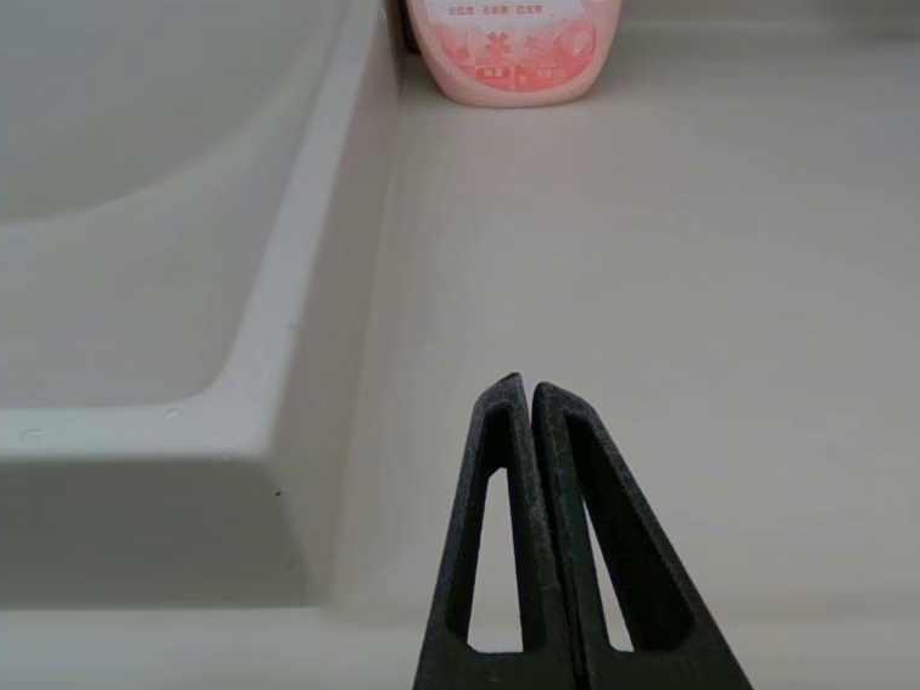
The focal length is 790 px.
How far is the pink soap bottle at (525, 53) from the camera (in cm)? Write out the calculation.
Physical size ≈ 9.3 cm
Endpoints: (422, 53), (607, 53)
Apparent size = 607 - 422 = 185 px
Distance = focal length * physical size / apparent size = 790 * 9.3 / 185 = 39.7 cm
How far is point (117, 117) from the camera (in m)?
0.409
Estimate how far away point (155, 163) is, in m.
0.418
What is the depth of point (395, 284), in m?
0.301
